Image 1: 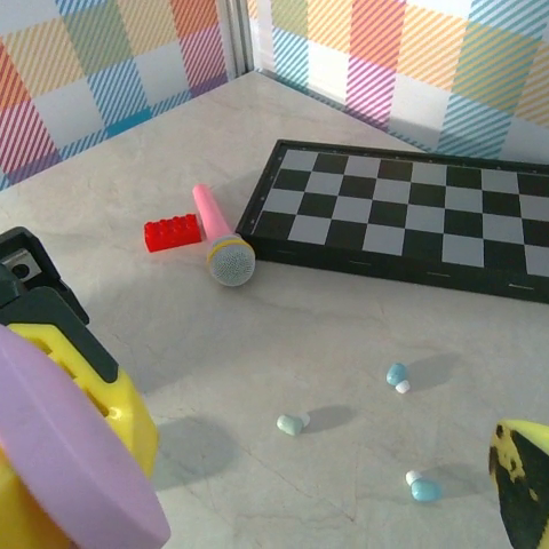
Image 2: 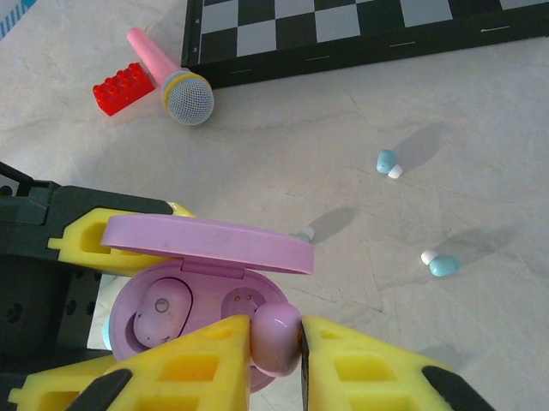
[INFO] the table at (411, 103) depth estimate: 32.0 cm.
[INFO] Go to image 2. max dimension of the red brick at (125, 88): 6.5 cm.
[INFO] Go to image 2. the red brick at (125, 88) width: 3.8 cm.
